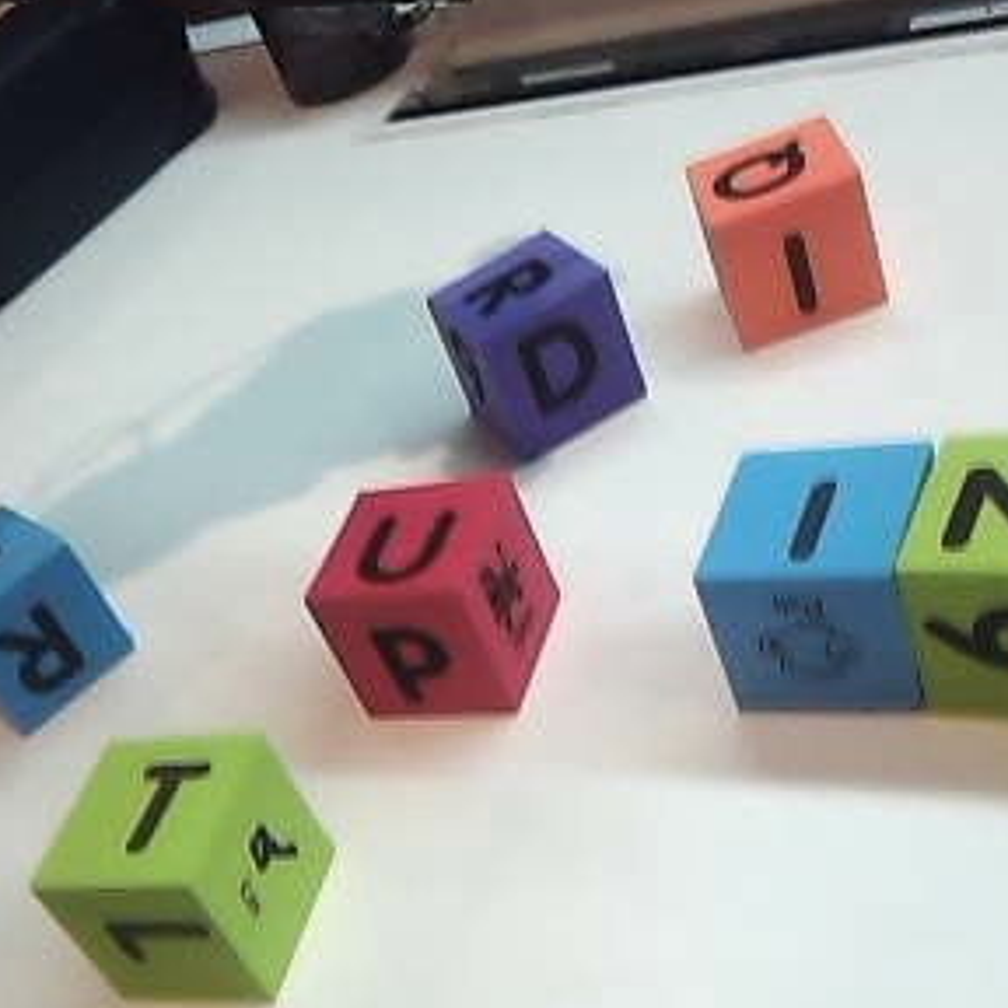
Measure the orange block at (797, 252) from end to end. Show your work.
Physical size ~ 6.6 cm
Endpoints: (759, 140), (821, 322)
Size in pixels = sqrt((821 - 759)**2 + (322 - 140)**2) = 192 px
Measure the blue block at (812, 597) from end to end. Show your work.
Physical size ~ 6.7 cm
Endpoints: (812, 453), (812, 708)
Size in pixels = 708 - 453 = 255 px
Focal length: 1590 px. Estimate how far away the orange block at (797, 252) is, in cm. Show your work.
Distance from the camera = focal length * physical size / size in pixels = 1590 * 6.6 / 192 = 54.7 cm
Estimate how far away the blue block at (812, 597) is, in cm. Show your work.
Distance from the camera = focal length * physical size / size in pixels = 1590 * 6.7 / 255 = 41.8 cm
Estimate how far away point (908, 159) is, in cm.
61.1
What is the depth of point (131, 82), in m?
0.88
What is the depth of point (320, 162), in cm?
82.6
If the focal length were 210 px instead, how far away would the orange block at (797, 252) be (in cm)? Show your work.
Distance from the camera = focal length * physical size / size in pixels = 210 * 6.6 / 192 = 7.2 cm
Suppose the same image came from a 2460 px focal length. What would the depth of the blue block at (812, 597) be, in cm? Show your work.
Distance from the camera = focal length * physical size / size in pixels = 2460 * 6.7 / 255 = 64.6 cm
